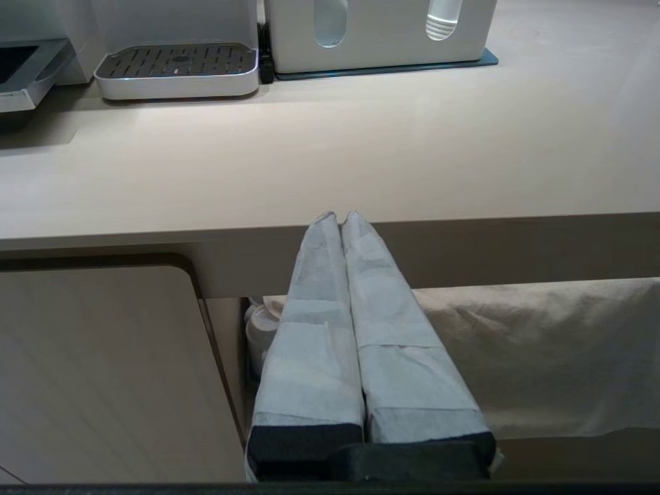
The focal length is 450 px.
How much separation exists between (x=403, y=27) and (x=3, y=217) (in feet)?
1.567

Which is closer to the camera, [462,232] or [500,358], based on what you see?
[462,232]

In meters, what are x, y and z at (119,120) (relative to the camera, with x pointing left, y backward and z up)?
(0.236, -0.485, 0.142)

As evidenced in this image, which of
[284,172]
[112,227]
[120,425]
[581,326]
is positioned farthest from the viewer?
[581,326]

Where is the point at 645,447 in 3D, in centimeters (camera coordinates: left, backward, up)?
(-60.9, -89.4, -38.9)

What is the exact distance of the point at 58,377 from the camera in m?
0.505

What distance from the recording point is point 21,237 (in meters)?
0.354

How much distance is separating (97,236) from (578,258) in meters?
0.437

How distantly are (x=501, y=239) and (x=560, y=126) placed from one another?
0.179 meters

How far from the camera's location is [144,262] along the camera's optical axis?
1.255 feet

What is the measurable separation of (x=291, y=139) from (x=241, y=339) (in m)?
0.358

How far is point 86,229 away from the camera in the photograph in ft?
1.192

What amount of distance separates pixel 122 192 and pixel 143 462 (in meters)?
0.533

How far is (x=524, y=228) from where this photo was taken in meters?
0.401

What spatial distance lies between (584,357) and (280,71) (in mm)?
650

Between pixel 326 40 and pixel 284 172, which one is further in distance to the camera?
pixel 326 40

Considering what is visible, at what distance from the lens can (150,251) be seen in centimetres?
38.6

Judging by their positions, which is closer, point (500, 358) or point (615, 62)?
point (615, 62)

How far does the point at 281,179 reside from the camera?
419 millimetres

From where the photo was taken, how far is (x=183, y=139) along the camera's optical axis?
46.2 cm

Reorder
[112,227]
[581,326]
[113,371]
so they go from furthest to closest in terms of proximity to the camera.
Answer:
1. [581,326]
2. [113,371]
3. [112,227]

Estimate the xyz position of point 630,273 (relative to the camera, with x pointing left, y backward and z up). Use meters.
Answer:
(-0.301, -0.465, -0.027)

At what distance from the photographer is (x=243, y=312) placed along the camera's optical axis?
27.90 inches
